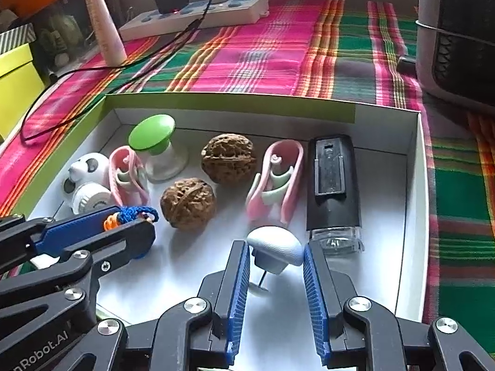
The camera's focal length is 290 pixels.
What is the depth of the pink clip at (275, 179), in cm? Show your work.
Actual size ≈ 2.4 cm
Edges: (255, 177), (299, 183)
Size in pixels = √((299 - 255)² + (183 - 177)²) = 44 px
Depth = focal length · actual size / size in pixels = 290 · 2.4 / 44 = 15.8 cm
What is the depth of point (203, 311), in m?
0.07
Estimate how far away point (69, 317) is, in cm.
6.6
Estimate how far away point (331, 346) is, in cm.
6.7
